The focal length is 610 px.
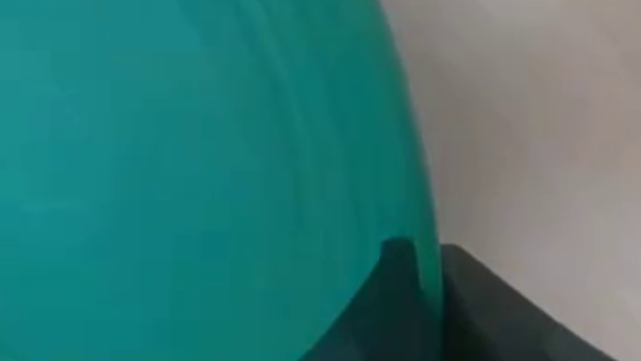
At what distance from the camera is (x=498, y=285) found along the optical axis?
0.082 metres

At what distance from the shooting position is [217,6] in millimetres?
139

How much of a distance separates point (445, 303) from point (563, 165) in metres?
0.102

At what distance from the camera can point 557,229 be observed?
17.4 centimetres

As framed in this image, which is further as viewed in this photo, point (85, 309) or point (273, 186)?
point (85, 309)

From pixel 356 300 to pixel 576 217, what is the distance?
0.116 meters

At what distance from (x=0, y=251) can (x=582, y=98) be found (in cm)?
16.7

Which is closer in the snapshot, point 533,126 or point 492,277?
point 492,277

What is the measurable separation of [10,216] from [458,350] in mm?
137

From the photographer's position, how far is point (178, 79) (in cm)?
14.6

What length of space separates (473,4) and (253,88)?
2.78 inches

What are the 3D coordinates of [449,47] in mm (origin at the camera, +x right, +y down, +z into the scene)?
(38, -38, 173)

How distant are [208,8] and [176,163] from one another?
0.123 ft

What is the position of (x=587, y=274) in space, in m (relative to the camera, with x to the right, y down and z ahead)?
(0.080, 0.028, 0.174)

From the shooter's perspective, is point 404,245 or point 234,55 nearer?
point 404,245

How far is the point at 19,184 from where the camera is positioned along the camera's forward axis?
167mm

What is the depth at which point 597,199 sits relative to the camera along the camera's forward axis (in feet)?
0.552

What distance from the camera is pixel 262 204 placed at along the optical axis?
0.145 m

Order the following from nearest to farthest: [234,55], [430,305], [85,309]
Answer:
[430,305] < [234,55] < [85,309]

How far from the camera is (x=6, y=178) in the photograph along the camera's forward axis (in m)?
0.169

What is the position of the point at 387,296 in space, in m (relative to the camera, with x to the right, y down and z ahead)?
(0.009, 0.015, 0.079)

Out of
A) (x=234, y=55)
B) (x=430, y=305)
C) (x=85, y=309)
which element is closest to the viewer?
(x=430, y=305)

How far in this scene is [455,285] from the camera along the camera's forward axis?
0.272 feet
